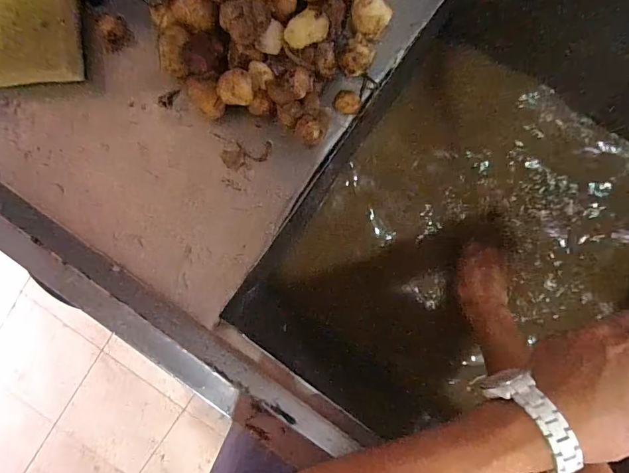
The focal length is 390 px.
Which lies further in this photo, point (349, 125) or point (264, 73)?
point (349, 125)

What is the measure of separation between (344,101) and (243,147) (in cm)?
8.1

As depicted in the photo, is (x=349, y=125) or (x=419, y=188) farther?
(x=419, y=188)

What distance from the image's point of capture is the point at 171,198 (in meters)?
0.299

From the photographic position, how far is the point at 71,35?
27.7 cm

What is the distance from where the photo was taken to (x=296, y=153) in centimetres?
29.7

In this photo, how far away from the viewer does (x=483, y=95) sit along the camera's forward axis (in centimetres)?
46.2

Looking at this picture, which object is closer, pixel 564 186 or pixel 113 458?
pixel 564 186

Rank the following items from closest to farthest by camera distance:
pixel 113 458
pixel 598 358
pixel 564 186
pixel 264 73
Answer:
pixel 598 358 → pixel 264 73 → pixel 564 186 → pixel 113 458

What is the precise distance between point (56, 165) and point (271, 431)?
10.06 inches

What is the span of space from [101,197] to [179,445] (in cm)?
110.8

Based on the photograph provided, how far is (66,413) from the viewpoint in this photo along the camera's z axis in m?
1.132

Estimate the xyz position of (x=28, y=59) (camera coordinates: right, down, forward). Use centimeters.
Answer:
(-20.1, -12.4, 27.6)

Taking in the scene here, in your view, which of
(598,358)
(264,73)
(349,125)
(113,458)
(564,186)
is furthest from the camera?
(113,458)

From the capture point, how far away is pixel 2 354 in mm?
1111

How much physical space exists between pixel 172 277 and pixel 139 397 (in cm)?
102.2

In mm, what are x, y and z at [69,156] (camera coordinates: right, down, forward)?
(-185, -60, 296)

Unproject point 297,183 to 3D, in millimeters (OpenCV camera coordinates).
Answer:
(-13, -40, 299)

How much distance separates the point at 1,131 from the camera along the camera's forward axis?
29.3 cm

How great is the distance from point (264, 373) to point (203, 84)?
214 millimetres

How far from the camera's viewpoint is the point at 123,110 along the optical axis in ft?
0.975

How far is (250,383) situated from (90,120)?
23.1 cm

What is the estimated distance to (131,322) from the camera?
0.289 metres
